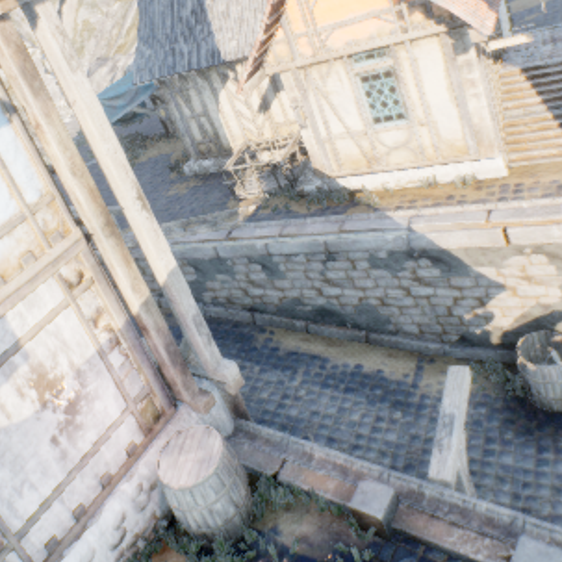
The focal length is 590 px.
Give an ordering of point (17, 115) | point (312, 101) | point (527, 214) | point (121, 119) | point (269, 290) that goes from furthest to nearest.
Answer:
point (121, 119) > point (269, 290) > point (312, 101) > point (527, 214) > point (17, 115)

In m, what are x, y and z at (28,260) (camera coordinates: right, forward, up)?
(-2.90, 6.55, 0.25)

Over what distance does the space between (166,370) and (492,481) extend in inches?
248

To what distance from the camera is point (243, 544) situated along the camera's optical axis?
7.91 m

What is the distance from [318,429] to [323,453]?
4360 millimetres

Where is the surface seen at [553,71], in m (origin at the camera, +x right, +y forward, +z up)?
(5.77, 12.98, 4.58)

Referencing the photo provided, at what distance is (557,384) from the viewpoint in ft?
38.6

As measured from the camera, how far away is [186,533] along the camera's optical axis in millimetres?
8402

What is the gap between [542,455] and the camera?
11.7m

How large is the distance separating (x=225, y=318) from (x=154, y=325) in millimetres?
7887

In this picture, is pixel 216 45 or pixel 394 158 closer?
pixel 394 158

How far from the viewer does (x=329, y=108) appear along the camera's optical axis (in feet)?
43.3

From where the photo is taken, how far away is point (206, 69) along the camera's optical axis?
53.4ft

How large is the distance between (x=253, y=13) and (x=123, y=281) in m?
10.5

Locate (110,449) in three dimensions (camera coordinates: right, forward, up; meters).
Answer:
(-2.22, 7.91, -2.08)

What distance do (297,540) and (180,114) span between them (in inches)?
518

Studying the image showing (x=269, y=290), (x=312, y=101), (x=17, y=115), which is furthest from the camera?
(x=269, y=290)

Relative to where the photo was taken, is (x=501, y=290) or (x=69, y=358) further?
(x=501, y=290)

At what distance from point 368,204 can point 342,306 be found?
7.94 ft

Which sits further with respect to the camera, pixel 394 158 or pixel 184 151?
pixel 184 151

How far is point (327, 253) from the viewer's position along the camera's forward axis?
13.2 meters

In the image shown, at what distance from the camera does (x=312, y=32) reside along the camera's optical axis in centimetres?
1190

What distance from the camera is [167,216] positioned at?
16720 mm
